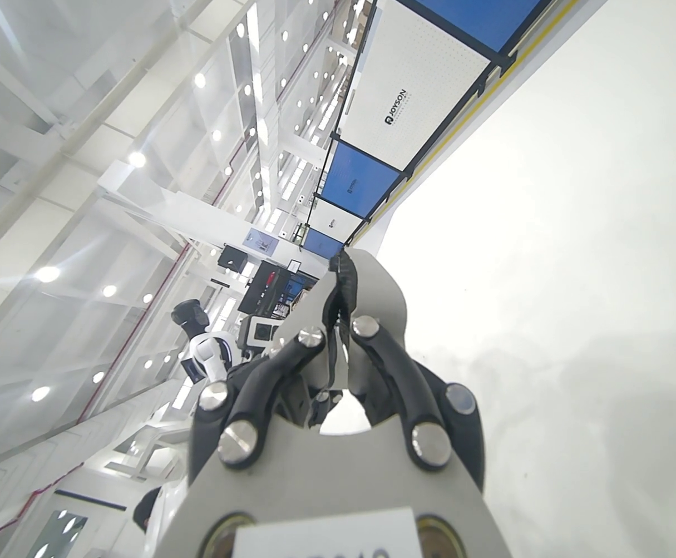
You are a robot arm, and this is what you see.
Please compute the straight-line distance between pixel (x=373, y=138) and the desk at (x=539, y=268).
Taking depth into account, pixel (x=373, y=138) and the desk at (x=539, y=268) are 297 centimetres apart.
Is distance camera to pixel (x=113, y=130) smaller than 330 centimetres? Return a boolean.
false
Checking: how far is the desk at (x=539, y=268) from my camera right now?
The z-distance from the camera to the desk at (x=539, y=268) is 19 centimetres.
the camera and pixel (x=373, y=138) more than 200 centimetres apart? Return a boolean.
true
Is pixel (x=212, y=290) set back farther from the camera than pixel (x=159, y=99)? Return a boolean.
true
